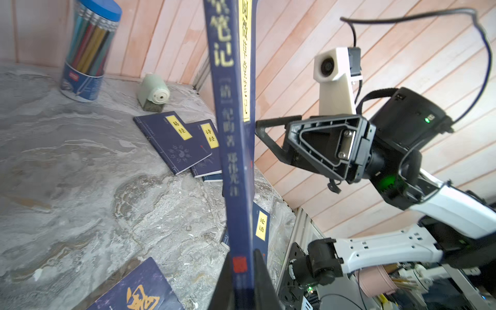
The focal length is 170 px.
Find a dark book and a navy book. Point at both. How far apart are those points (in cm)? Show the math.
Dark book: at (207, 167), depth: about 49.6 cm
Navy book: at (181, 145), depth: about 48.6 cm
Gap in the image plane: about 9.0 cm
Depth gap = 49.6 - 48.6 = 1.0 cm
Total distance = sqrt(gap in the image plane^2 + depth gap^2) = sqrt(9.0^2 + 1.0^2) = 9.1 cm
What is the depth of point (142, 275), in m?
0.263
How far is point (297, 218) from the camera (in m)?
0.698
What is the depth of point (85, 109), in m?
0.384
